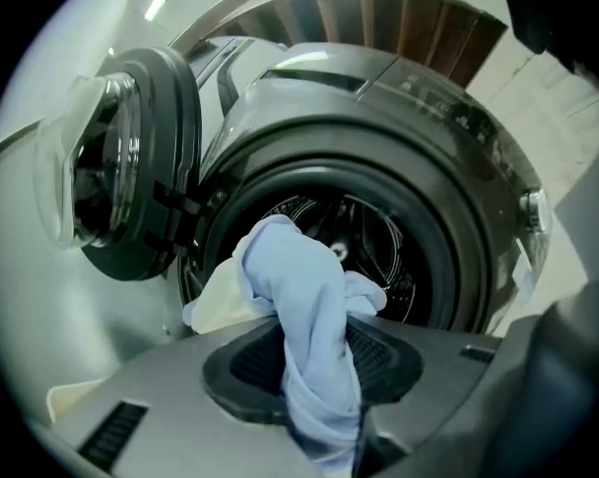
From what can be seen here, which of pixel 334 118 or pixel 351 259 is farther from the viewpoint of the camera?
pixel 351 259

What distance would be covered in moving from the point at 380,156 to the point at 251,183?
6.30 inches

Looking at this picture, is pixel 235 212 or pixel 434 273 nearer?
pixel 434 273

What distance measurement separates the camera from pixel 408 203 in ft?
0.419

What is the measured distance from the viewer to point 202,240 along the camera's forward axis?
0.759 ft

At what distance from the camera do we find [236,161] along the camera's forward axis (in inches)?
7.40

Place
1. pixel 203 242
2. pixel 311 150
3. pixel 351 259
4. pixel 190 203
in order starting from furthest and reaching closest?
pixel 351 259 → pixel 203 242 → pixel 190 203 → pixel 311 150

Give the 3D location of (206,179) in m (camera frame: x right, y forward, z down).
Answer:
(-0.147, 0.204, -0.093)

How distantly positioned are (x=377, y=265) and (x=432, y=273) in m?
0.436

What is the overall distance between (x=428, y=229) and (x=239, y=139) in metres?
0.262

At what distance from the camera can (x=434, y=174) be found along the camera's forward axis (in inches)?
4.28

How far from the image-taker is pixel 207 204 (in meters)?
0.213

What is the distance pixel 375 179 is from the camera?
5.37 inches

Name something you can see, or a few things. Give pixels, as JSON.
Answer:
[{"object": "open door", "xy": [128, 180]}]

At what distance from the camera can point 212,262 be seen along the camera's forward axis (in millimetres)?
234

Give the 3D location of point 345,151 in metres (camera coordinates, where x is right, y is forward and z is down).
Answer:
(0.049, 0.141, -0.094)

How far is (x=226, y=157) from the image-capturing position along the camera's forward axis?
19.1 cm

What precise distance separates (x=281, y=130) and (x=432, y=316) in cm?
29.4
